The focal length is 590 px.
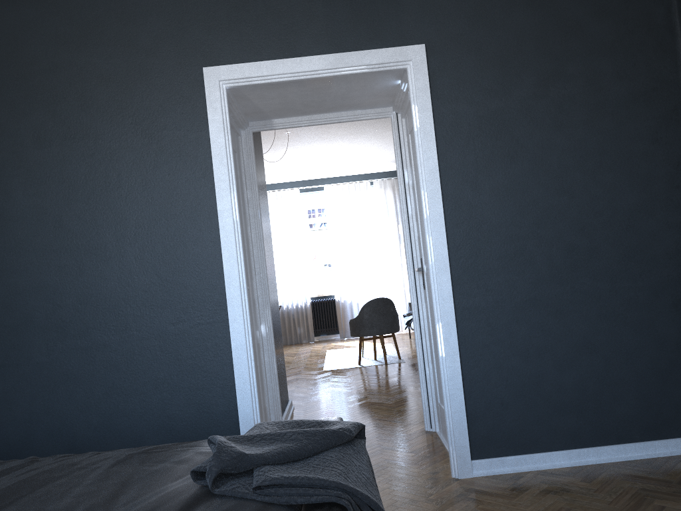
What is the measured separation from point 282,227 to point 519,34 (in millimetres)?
7765

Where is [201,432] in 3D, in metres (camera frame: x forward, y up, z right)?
(3.09, -0.87, -0.73)

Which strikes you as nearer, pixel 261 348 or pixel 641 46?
pixel 641 46

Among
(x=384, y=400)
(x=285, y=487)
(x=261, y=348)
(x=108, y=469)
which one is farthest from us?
(x=384, y=400)

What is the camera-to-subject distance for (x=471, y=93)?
3.13 m

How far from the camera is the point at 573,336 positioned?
3.10 meters

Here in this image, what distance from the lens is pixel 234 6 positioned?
3.14m

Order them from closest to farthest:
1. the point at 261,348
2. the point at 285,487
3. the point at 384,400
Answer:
1. the point at 285,487
2. the point at 261,348
3. the point at 384,400

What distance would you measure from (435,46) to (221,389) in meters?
2.13

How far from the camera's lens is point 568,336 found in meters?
3.10

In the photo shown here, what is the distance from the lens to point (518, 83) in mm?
3128

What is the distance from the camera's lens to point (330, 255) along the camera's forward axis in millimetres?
10606

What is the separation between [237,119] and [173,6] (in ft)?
2.61

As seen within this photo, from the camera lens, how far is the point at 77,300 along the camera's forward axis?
3.10m

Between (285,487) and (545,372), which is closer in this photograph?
(285,487)

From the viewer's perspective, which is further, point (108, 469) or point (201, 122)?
point (201, 122)

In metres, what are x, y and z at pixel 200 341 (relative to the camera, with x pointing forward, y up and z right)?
(3.10, -0.40, -0.74)

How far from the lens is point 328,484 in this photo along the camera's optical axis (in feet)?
4.72

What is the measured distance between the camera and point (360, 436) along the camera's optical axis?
6.47ft

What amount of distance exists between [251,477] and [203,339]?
5.42 feet

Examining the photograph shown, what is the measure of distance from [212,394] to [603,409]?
6.73ft

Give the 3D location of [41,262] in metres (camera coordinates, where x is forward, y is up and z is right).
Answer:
(3.11, 0.01, -1.57)

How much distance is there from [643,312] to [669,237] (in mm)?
417
